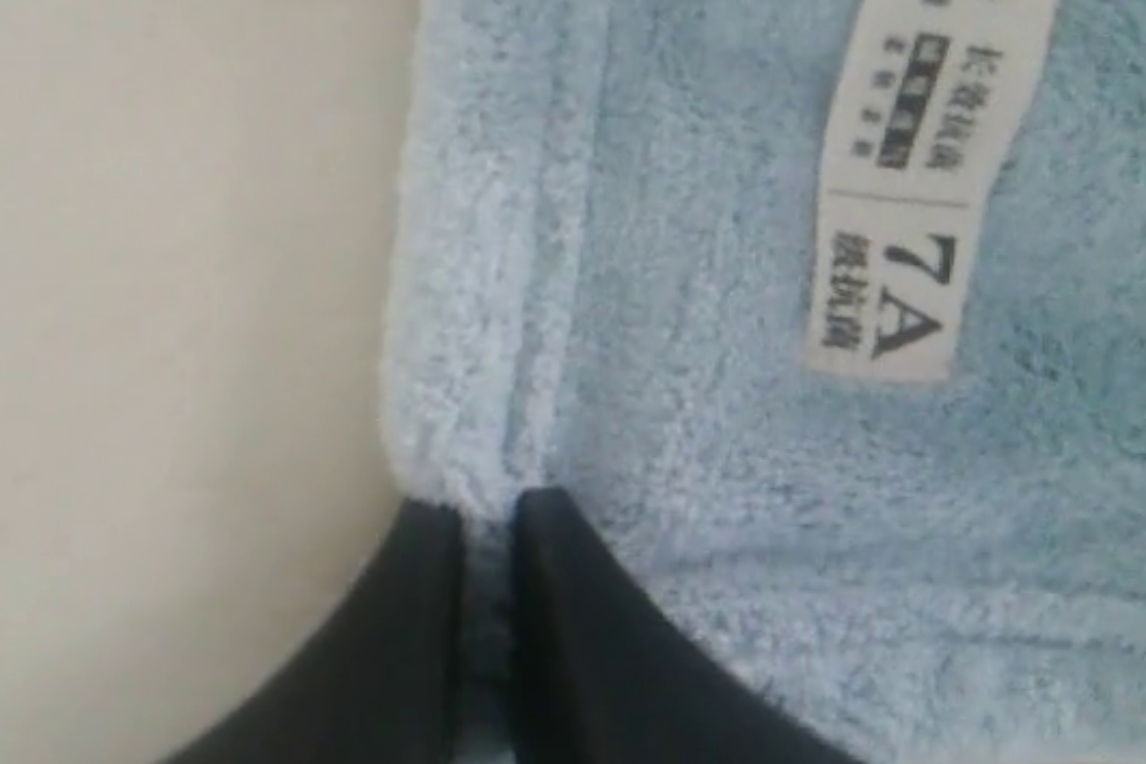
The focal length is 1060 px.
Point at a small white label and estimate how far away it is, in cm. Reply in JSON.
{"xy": [924, 128], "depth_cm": 12.7}
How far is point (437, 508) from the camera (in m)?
0.111
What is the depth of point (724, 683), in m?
0.077
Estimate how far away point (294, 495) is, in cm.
12.0
